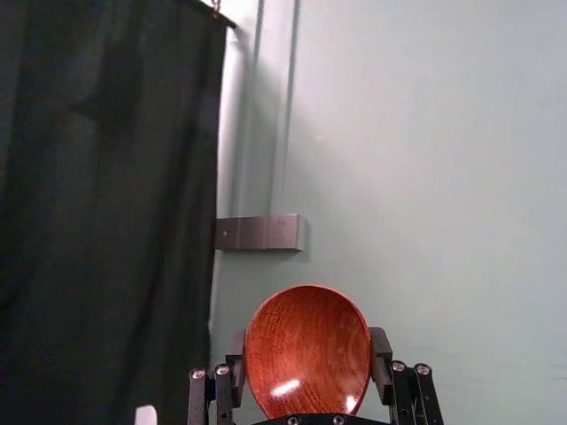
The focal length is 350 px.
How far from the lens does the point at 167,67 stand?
0.912 m

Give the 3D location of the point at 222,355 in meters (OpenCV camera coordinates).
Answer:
(-0.158, 0.375, 0.915)

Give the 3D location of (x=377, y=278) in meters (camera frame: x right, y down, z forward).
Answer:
(0.203, 0.139, 0.745)

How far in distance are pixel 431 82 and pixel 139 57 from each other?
2.288 feet

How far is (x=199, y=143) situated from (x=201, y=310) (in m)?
0.451

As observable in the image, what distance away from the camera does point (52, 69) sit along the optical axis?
0.736 meters

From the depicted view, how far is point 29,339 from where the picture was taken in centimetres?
69.6

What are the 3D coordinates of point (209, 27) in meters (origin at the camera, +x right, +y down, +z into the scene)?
(-0.213, -0.540, 1.003)

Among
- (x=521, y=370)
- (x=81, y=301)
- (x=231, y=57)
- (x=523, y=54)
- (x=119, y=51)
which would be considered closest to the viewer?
(x=521, y=370)

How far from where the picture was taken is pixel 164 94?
2.961 ft

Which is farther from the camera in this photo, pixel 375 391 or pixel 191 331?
pixel 191 331

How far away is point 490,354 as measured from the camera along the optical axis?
2.034 feet

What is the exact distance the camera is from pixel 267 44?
996mm

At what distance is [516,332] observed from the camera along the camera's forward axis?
604 millimetres

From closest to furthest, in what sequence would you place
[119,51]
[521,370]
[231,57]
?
[521,370], [119,51], [231,57]

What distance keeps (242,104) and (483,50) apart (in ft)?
1.985

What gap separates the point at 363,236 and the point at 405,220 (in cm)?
9.6

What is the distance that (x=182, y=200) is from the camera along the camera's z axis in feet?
3.000

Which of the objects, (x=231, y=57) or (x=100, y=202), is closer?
(x=100, y=202)

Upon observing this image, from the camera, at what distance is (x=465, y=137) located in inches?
27.51

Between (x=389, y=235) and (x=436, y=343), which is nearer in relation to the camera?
(x=436, y=343)

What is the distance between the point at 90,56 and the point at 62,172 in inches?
10.90

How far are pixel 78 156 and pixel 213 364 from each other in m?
0.616
